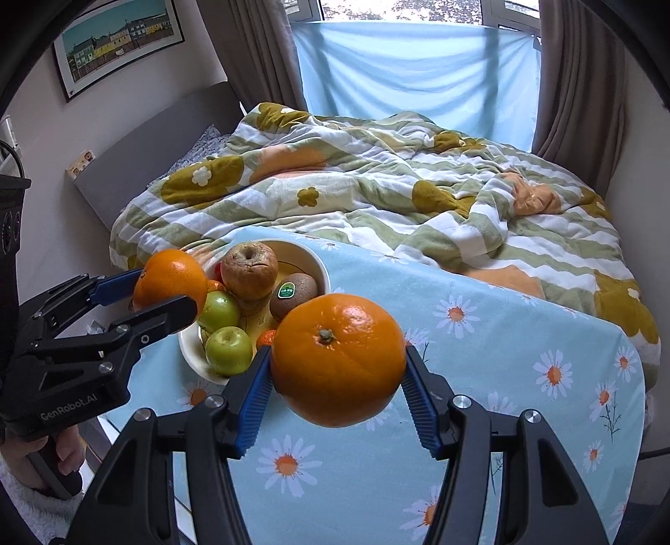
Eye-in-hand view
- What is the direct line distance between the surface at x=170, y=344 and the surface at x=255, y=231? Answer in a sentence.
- I get 23.4 centimetres.
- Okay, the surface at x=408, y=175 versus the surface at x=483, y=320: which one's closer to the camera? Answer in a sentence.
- The surface at x=483, y=320 is closer.
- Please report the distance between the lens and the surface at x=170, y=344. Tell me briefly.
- 30.3 centimetres.
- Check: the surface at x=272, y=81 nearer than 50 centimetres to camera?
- no
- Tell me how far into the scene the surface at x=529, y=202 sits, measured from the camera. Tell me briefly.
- Approximately 57.6 centimetres.
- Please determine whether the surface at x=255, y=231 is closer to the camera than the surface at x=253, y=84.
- yes
